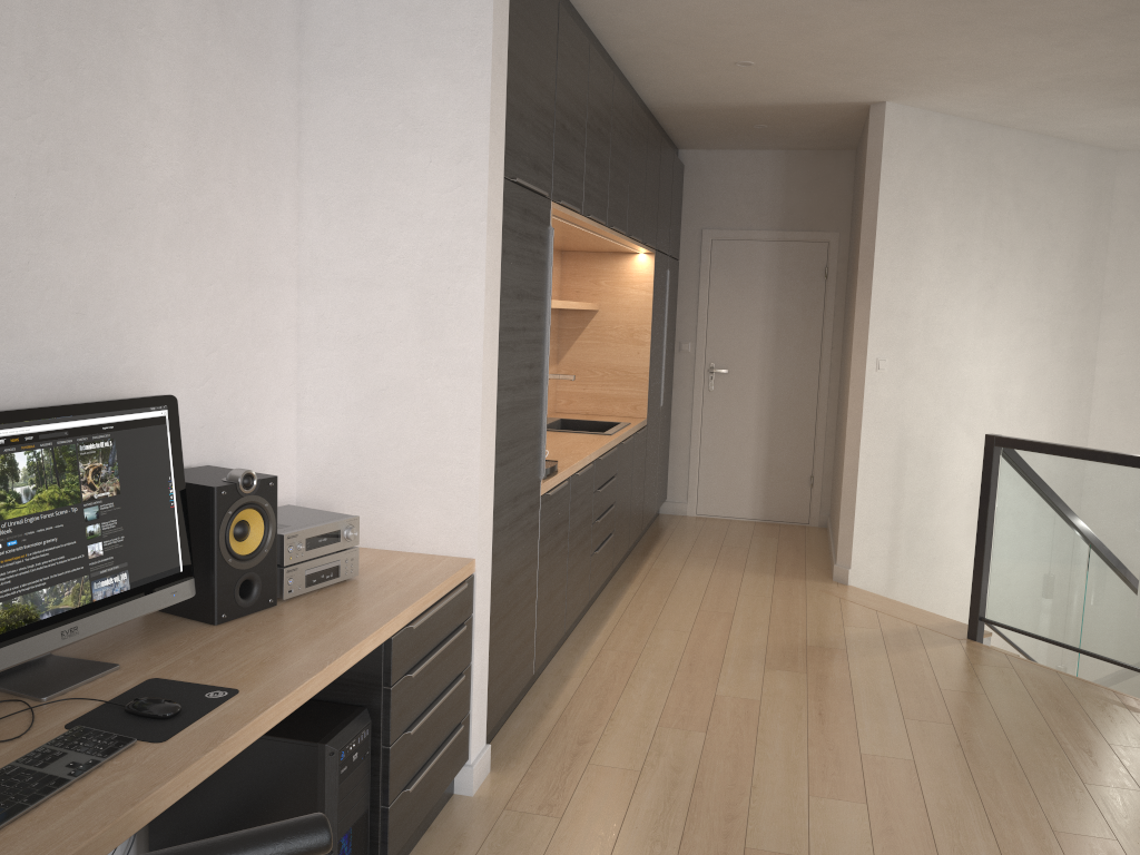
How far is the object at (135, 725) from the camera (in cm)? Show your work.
Edge pixels: (66, 726), (237, 690)
Real size ≈ 32.2 cm
Size in the image = √((237 - 66)² + (726 - 690)²) = 175 px
Focal length ≈ 990 px
Depth = focal length · real size / size in the image = 990 · 32.2 / 175 = 182.2 cm
